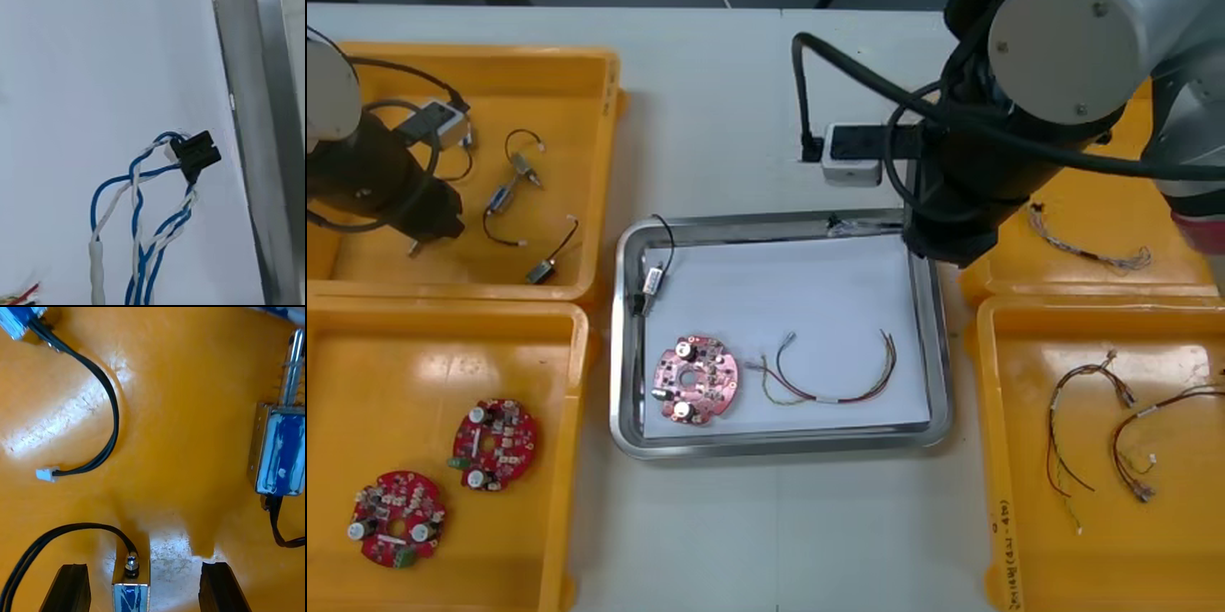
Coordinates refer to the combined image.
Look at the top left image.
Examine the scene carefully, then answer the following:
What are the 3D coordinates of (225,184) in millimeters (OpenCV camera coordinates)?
(36, 16, 235)

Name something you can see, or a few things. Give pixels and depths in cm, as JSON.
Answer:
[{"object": "metal tray", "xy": [274, 221], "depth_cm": 22.5}]

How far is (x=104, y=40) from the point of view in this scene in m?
0.232

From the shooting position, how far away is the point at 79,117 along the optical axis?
0.234m

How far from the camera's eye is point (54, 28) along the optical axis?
9.10 inches

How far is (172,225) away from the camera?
23.5cm

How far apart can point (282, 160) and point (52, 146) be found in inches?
4.28

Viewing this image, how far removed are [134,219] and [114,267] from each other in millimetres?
28

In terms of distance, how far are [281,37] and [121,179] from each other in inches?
3.75

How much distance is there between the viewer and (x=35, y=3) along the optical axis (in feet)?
0.756

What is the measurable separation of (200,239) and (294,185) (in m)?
0.054

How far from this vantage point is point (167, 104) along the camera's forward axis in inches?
9.19

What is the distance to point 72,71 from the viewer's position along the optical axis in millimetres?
232

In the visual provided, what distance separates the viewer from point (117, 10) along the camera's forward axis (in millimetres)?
231

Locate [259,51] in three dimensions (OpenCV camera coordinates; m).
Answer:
(0.046, -0.042, 0.214)
